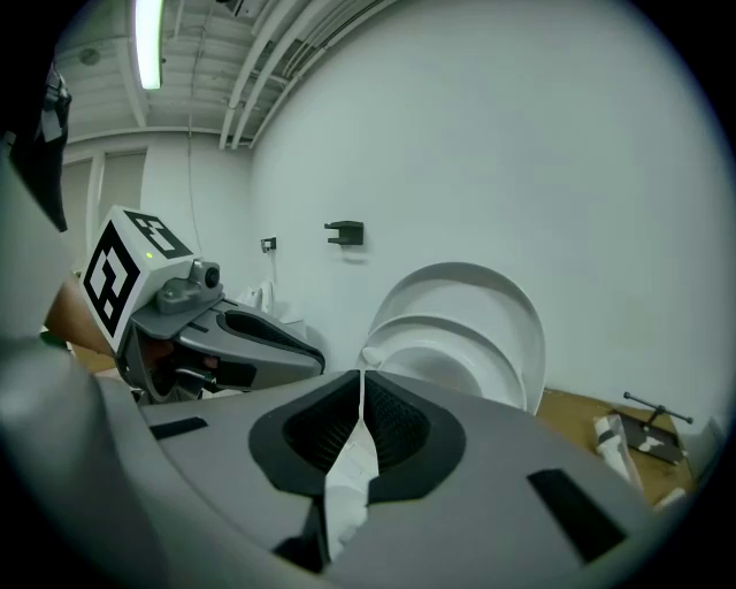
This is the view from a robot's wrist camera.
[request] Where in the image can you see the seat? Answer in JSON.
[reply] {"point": [450, 352]}
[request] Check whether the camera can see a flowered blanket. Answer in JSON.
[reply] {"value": false}
